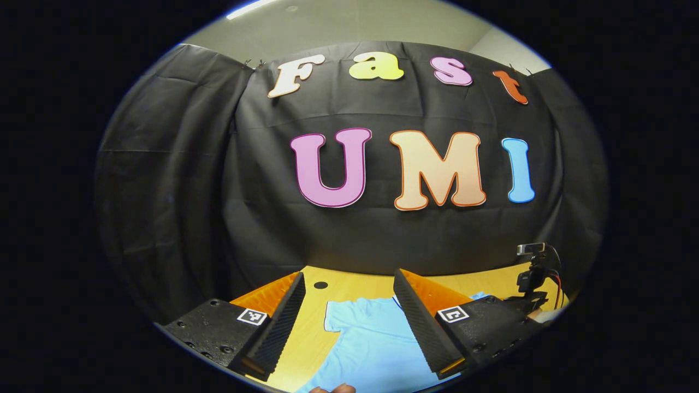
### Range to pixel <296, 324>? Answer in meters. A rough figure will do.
Maybe 0.35 m.

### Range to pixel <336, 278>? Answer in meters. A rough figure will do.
Maybe 0.62 m.

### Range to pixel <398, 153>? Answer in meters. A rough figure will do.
Maybe 0.53 m.

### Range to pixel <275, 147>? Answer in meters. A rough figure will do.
Maybe 0.66 m.

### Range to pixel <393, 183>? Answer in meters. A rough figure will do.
Maybe 0.55 m.

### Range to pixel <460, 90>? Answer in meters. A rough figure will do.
Maybe 0.45 m.

